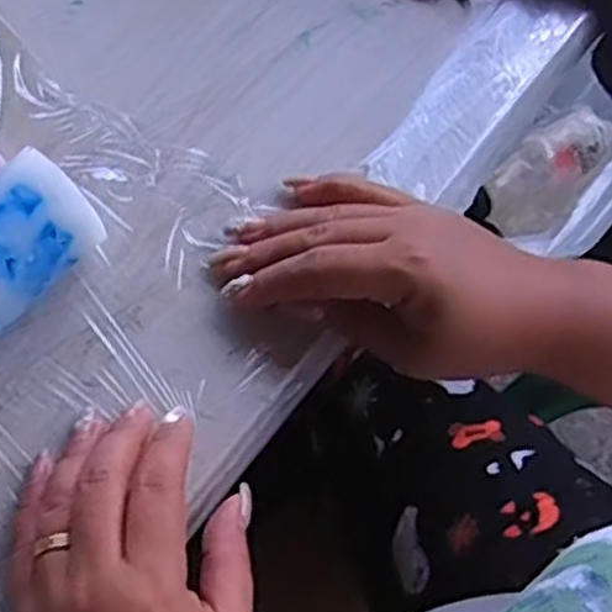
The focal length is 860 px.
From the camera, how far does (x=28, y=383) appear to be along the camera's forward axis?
363 millimetres

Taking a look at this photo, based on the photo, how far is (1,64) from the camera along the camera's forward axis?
1.382 ft

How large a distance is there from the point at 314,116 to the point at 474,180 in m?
0.086

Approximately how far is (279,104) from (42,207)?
0.141 m

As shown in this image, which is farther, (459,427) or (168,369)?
(459,427)

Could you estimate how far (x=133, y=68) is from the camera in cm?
42.9

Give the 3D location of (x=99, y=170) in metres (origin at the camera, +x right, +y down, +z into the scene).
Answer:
(-0.098, -0.064, 0.404)

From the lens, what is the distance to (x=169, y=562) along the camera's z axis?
11.84 inches

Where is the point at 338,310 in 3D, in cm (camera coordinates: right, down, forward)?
(1.4, 0.2, 37.4)

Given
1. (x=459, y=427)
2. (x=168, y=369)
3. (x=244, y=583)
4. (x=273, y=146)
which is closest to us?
(x=244, y=583)

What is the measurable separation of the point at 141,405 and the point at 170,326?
1.55 inches

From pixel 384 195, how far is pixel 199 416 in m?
0.128

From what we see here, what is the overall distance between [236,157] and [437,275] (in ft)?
0.410

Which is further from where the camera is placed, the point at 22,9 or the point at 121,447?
the point at 22,9

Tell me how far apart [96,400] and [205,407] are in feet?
0.150

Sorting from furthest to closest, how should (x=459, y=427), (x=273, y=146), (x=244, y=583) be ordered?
(x=459, y=427)
(x=273, y=146)
(x=244, y=583)

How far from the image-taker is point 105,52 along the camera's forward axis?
17.02 inches

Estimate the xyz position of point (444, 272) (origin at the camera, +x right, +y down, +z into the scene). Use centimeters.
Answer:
(5.5, -1.4, 34.6)

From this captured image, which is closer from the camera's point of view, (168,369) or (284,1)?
(168,369)

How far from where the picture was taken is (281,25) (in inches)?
17.44

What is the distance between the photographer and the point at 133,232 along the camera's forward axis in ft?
1.284

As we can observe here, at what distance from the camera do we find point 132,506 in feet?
1.013

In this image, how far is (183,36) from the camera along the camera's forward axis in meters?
0.440
